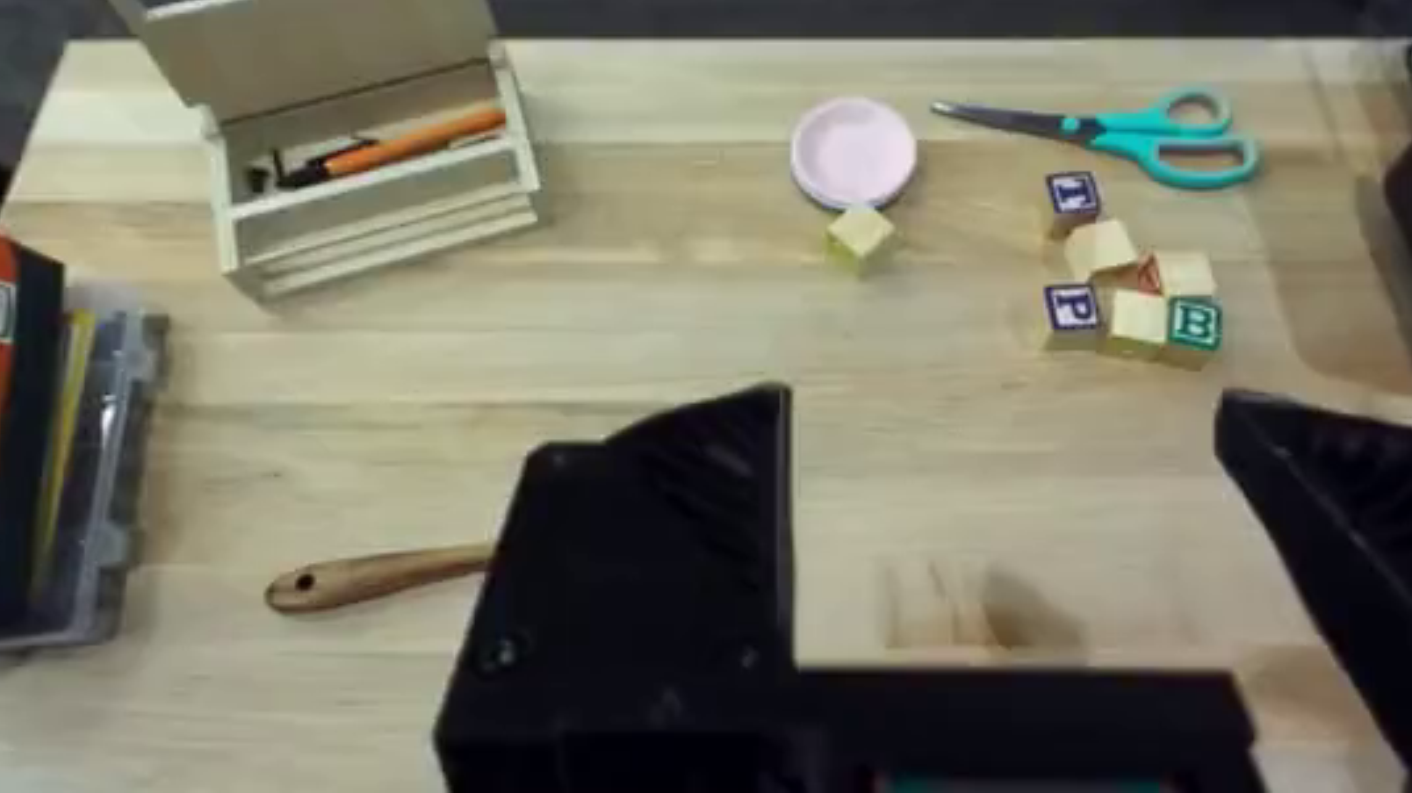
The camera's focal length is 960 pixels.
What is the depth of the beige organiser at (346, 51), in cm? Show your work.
True size ≈ 18.6 cm
Edges: (204, 121), (499, 41)
Size in pixels = sqrt((499 - 204)^2 + (121 - 41)^2) = 306 px
Distance = focal length * true size / size in pixels = 960 * 18.6 / 306 = 58.4 cm
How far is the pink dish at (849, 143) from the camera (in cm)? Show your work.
True size ≈ 8.0 cm
Edges: (791, 154), (915, 154)
Size in pixels = 915 - 791 = 124 px
Distance = focal length * true size / size in pixels = 960 * 8.0 / 124 = 61.9 cm
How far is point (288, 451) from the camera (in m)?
0.548
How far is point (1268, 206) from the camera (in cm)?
61.9
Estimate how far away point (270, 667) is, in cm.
49.8
